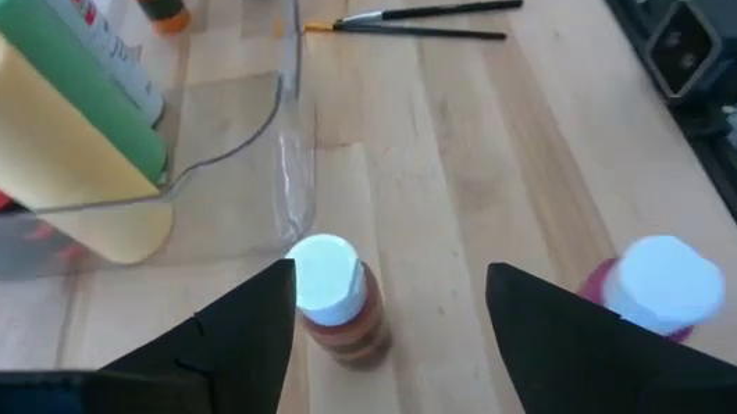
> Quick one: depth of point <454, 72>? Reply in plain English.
The camera is separated from point <454, 72> by 314 millimeters.
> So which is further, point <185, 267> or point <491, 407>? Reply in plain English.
Checking point <185, 267> against point <491, 407>, the farther from the camera turns out to be point <185, 267>.
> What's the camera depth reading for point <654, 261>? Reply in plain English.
In camera coordinates, point <654, 261> has a depth of 139 millimeters.
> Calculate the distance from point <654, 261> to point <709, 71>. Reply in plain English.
The distance of point <654, 261> from point <709, 71> is about 165 millimeters.
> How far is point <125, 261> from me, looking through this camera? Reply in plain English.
From the viewpoint of this photo, point <125, 261> is 269 millimeters away.
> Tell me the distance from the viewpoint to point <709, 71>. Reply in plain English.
The range from the camera to point <709, 71> is 242 millimeters.
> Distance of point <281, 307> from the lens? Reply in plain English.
Looking through the camera, point <281, 307> is about 91 millimeters away.
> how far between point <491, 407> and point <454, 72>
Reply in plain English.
Measured in 3D, the distance from point <491, 407> to point <454, 72> is 213 millimeters.
